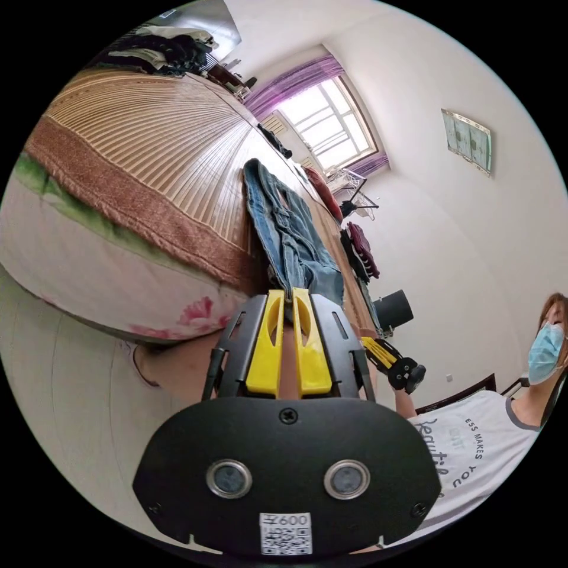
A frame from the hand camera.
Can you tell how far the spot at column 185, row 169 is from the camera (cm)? That's 22.7 cm.
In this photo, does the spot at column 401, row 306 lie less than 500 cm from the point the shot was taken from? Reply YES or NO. YES.
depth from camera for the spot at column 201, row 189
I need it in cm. Roughly 24.9 cm from the viewpoint.
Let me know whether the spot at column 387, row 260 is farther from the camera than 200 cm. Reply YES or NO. YES.
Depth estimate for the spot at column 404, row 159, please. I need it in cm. That's 324.4 cm.
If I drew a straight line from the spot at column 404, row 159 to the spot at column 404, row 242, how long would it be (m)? Estimated: 2.712 m.
